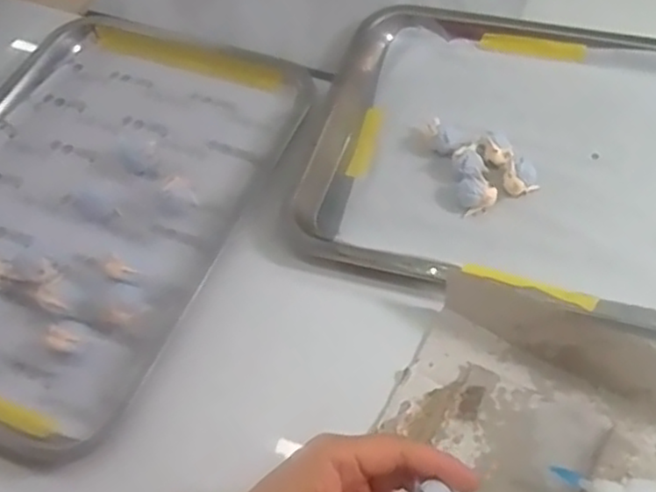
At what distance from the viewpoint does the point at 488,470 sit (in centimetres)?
42.4

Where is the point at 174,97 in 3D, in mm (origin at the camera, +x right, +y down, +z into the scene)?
(-131, -130, 631)

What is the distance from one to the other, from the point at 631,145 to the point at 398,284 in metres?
0.217

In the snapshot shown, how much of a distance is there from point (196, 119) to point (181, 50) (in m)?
0.089

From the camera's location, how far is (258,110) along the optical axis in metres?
0.606

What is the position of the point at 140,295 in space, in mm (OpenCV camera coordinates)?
(-131, 34, 526)

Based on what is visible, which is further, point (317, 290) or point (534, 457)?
point (317, 290)

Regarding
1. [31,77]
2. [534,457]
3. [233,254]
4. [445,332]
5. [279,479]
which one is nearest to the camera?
[279,479]

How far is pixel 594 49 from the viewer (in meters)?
0.570

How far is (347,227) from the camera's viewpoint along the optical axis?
527 millimetres

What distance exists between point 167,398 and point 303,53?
12.63 inches

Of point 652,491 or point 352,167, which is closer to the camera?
point 652,491

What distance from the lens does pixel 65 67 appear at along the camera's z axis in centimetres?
65.4

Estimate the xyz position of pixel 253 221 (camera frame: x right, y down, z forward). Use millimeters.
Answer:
(-54, -19, 539)

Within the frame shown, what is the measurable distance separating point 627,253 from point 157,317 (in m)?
0.336

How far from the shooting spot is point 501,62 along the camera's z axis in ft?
1.913

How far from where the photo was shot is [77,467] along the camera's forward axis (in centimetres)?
48.1

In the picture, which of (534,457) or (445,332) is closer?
(534,457)

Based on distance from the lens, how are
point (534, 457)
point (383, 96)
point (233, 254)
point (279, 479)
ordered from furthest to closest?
1. point (383, 96)
2. point (233, 254)
3. point (534, 457)
4. point (279, 479)

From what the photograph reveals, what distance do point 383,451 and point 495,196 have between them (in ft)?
0.738

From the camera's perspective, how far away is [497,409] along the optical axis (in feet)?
1.444

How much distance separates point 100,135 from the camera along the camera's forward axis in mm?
614

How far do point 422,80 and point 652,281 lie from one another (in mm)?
251
